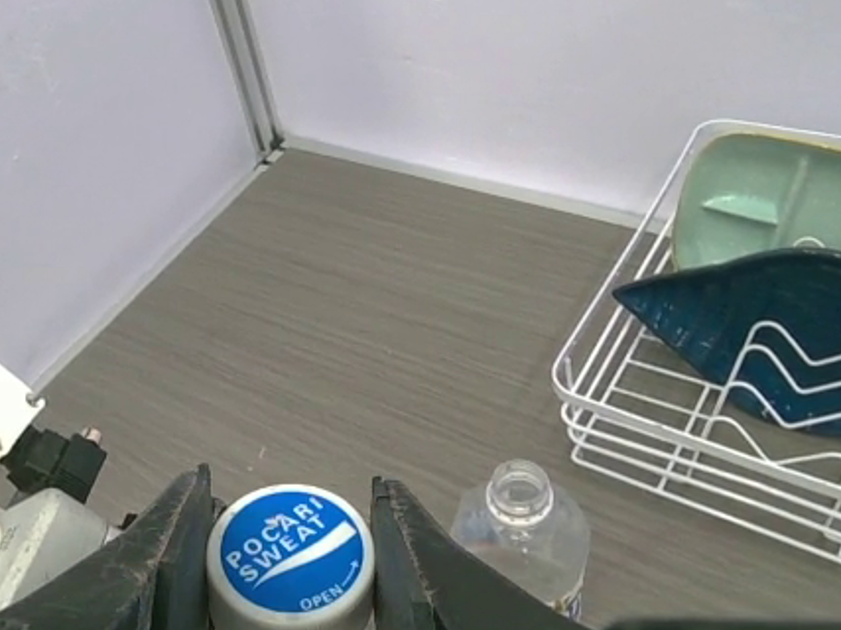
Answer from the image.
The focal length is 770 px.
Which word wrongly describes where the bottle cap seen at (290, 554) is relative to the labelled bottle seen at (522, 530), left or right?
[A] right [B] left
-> [A]
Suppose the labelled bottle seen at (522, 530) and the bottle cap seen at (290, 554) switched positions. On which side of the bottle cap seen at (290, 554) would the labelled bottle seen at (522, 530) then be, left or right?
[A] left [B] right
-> [A]
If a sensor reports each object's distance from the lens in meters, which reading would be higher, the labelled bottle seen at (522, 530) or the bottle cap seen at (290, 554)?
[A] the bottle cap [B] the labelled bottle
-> [B]
